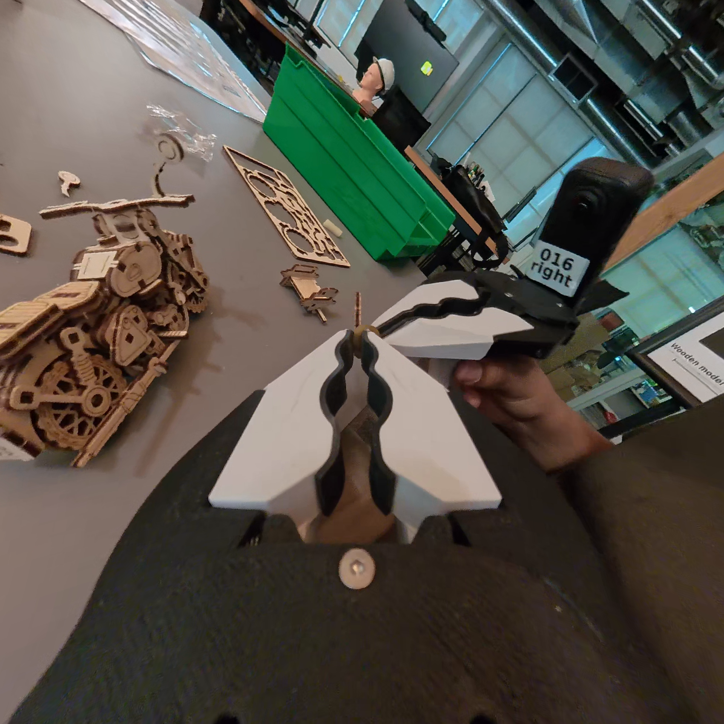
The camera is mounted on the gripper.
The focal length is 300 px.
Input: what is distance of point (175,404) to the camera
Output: 145 mm
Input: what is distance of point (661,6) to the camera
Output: 2773 mm
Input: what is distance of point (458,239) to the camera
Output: 2458 mm
